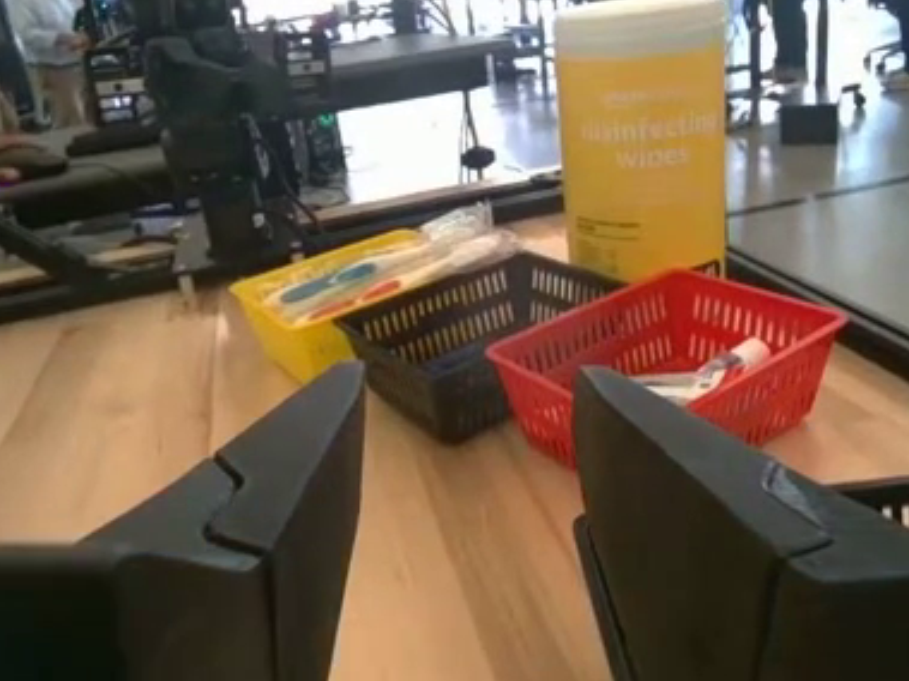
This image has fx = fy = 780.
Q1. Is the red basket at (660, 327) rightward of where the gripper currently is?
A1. yes

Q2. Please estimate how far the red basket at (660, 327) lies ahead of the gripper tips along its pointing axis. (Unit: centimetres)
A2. 32.9 centimetres

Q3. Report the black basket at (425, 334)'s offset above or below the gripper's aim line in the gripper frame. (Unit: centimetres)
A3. down by 17.0 centimetres

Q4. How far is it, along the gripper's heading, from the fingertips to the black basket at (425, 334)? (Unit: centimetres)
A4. 36.6 centimetres

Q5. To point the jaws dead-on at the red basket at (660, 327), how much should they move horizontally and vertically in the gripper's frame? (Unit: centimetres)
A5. right by 13.9 centimetres; down by 14.7 centimetres

